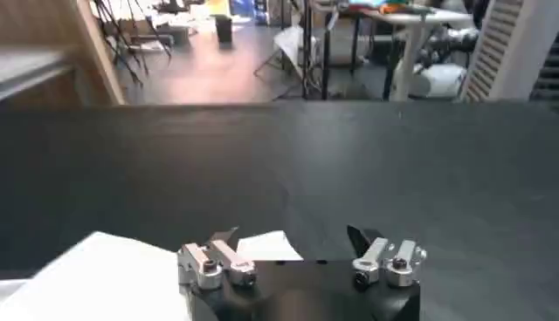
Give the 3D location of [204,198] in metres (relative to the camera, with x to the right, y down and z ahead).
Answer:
(-0.082, 0.036, 0.303)

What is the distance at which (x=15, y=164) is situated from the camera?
0.368m

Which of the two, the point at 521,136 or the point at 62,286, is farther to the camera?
the point at 521,136

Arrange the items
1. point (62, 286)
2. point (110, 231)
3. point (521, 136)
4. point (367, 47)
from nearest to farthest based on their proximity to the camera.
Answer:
point (62, 286) → point (110, 231) → point (521, 136) → point (367, 47)

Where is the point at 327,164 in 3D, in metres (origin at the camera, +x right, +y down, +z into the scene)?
(0.056, 0.000, 0.349)

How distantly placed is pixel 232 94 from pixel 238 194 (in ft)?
9.168

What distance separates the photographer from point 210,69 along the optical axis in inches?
146.03

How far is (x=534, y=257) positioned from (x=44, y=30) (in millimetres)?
1516

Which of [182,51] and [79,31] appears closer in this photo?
[79,31]

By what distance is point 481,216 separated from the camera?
0.896ft

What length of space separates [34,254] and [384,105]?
497mm

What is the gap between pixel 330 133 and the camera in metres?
0.414

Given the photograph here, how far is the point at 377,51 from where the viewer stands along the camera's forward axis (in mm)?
3855

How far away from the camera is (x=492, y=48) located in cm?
105.5

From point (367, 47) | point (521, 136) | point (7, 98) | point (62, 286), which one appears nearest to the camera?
point (62, 286)

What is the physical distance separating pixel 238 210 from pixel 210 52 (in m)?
4.658

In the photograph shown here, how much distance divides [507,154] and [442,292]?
24.9 centimetres

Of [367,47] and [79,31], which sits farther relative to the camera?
[367,47]

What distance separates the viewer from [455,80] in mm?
2558

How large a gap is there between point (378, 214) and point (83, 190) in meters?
0.323

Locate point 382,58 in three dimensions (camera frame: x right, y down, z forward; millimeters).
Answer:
(1381, -1460, 3888)

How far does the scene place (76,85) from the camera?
3.388 ft

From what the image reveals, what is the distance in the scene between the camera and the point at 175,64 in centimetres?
394.3
